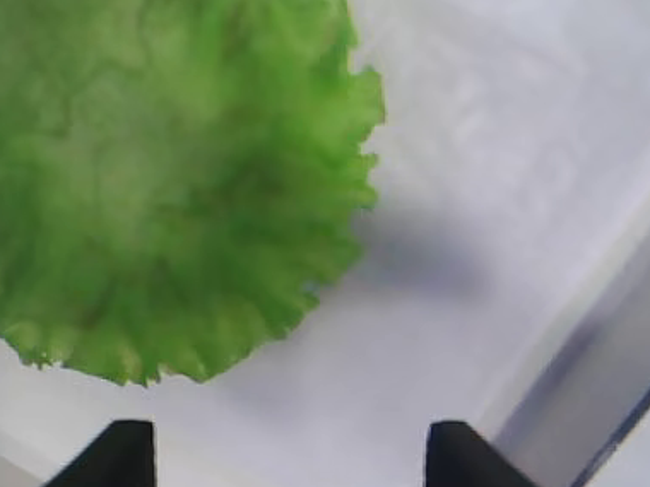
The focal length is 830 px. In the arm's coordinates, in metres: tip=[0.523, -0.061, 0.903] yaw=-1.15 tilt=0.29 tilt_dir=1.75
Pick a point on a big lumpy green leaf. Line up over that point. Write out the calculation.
Big lumpy green leaf: at (124, 129)
Going straight down, the gripper lands at: (387, 297)
Gap right in the image ≈ -0.056 m
Gap up in the image ≈ 0.039 m
Image right, in the arm's axes = (cos(yaw), sin(yaw)) = (cos(-1.15), sin(-1.15)) = (0.408, -0.913)
Image up, in the arm's axes = (-sin(yaw), cos(yaw)) = (0.913, 0.408)
Move = gap right × image right + gap up × image up = -0.056 × (0.408, -0.913) + 0.039 × (0.913, 0.408) = (0.013, 0.067) m
Goal = tip + move = (0.523, -0.061) + (0.013, 0.067) = (0.536, 0.006) m
Length of the move = √(0.013² + 0.067²) = 0.068 m
Already lined up (within 0.02 m)? 0.068 ≥ 0.02, so no
